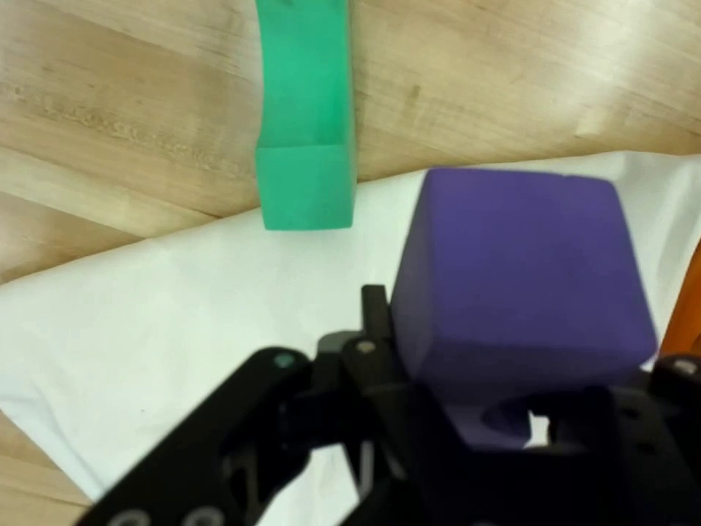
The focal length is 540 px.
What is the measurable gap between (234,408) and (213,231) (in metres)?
0.195

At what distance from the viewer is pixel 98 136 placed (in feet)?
0.923

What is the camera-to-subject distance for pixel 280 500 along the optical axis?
309 mm

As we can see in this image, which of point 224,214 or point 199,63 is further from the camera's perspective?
point 224,214

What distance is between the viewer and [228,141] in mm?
279

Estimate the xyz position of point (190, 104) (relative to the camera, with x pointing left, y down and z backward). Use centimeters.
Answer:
(8.1, -8.1, -27.2)

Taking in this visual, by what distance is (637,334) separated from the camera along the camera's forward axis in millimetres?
98

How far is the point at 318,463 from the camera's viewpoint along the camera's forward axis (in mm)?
307

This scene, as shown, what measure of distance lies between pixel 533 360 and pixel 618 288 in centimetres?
2.2

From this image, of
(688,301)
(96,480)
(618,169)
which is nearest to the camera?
(618,169)

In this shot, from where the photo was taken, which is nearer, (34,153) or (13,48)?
(13,48)

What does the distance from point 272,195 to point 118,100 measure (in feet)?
0.394

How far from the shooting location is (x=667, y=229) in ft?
0.791

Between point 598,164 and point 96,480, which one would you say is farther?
point 96,480

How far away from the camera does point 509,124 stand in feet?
0.888

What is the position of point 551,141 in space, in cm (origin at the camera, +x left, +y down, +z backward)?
(-10.3, -6.2, -27.3)

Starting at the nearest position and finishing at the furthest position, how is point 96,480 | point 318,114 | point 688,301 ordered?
1. point 318,114
2. point 688,301
3. point 96,480

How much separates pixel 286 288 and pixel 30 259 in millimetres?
156

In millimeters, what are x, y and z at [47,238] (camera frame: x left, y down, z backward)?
(173, -14, -307)

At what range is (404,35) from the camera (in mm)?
256

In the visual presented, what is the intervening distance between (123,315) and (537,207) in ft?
0.828

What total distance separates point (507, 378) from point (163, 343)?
9.39 inches

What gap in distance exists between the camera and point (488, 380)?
108mm
